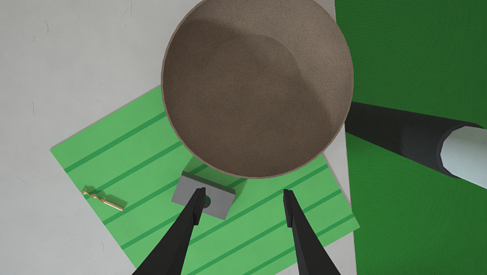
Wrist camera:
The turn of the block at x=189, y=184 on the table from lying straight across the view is 23°.
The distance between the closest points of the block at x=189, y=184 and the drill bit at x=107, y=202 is 75 mm.
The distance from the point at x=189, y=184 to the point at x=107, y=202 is 130 mm.
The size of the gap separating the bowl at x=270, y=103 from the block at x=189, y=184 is 51 mm.
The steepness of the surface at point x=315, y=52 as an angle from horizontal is 41°.
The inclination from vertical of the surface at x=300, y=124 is 51°.
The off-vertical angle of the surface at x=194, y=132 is 36°.
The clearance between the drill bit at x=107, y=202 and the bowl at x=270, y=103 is 161 mm.
